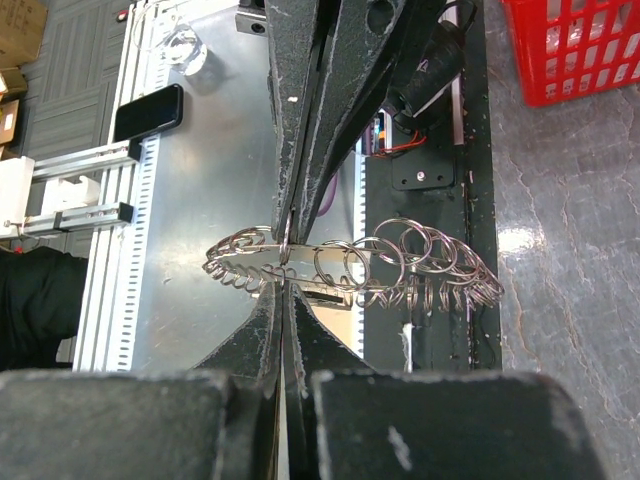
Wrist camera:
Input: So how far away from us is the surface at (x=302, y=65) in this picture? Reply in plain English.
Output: 0.131 meters or so.
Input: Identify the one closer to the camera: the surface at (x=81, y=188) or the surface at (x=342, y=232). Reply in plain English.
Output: the surface at (x=342, y=232)
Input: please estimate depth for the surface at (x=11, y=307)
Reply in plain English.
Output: Around 0.789 meters.
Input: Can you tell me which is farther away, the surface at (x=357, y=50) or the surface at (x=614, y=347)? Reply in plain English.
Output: The more distant is the surface at (x=614, y=347).
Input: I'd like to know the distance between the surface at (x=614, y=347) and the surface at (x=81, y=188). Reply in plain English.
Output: It's about 0.787 meters.
